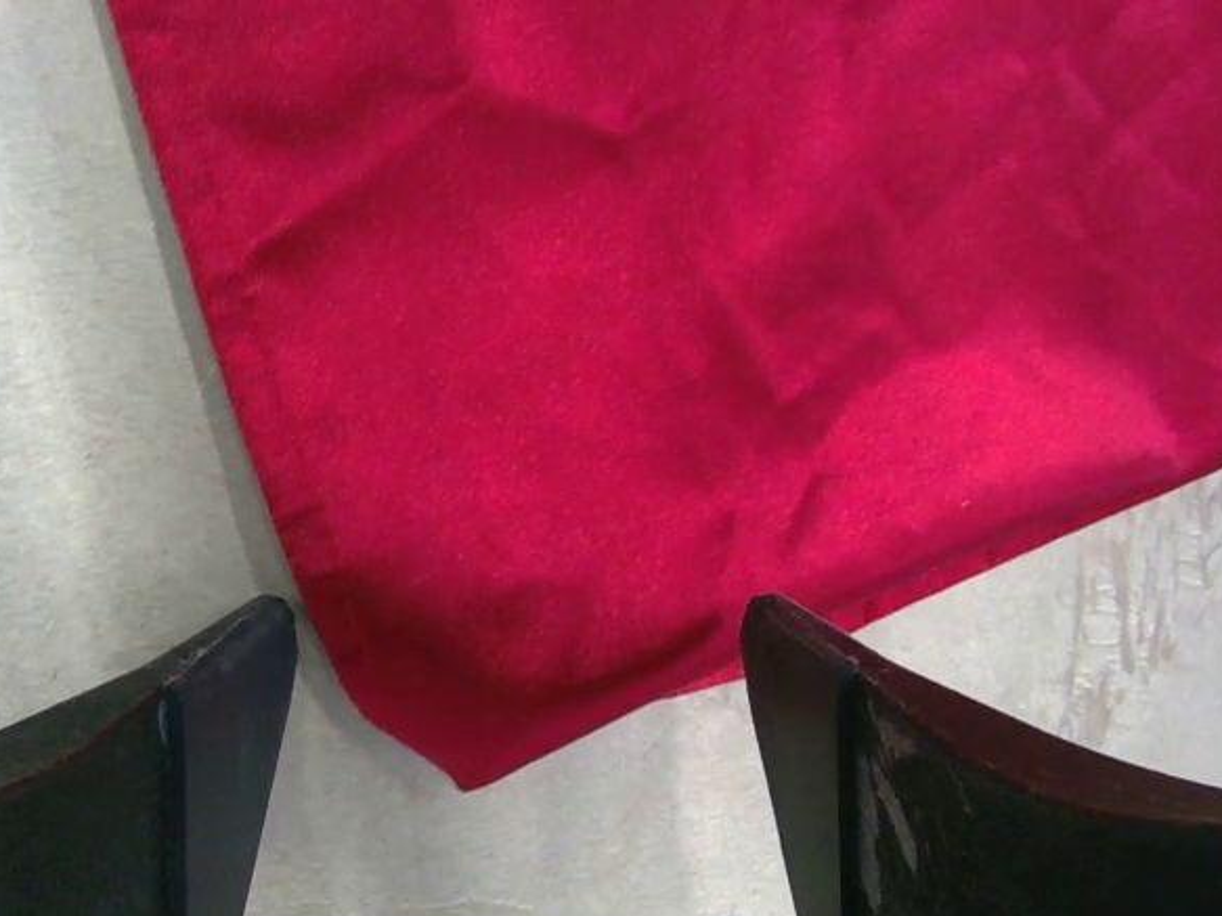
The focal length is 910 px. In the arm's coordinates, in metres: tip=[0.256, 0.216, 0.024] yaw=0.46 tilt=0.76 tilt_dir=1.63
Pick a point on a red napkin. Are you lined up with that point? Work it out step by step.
Red napkin: at (734, 298)
Spot straight below the gripper: (489, 587)
Offset right in the picture ~ 0.049 m
Offset up in the picture ~ 0.051 m
Picture right, in the arm's axes = (cos(yaw), sin(yaw)) = (cos(0.46), sin(0.46)) = (0.896, 0.444)
Picture up, in the arm's axes = (-sin(yaw), cos(yaw)) = (-0.444, 0.896)
Move = offset right * picture right + offset up * picture up = 0.049 * (0.896, 0.444) + 0.051 * (-0.444, 0.896) = (0.021, 0.067) m
Target = tip + move = (0.256, 0.216) + (0.021, 0.067) = (0.277, 0.283) m
Length of the move = sqrt(0.021**2 + 0.067**2) = 0.070 m
Lined up (within 0.02 m)? 0.070 >= 0.02, so no
